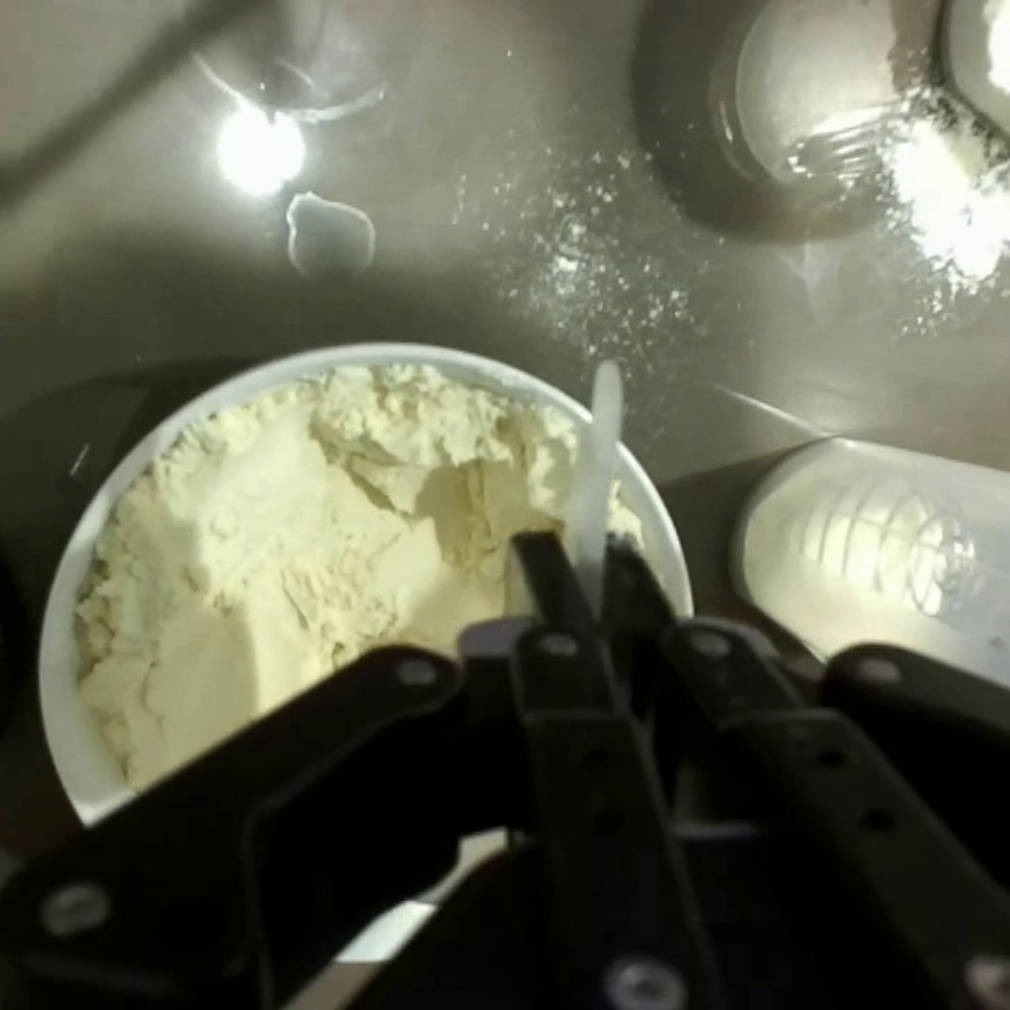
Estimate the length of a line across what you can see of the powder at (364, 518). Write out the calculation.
True size ~ 12.9 cm
Opposite edges: (81, 641), (575, 428)
Size in pixels = sqrt((575 - 81)**2 + (641 - 428)**2) = 538 px
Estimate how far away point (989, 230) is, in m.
0.331
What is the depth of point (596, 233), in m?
0.308
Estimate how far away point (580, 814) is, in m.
0.089
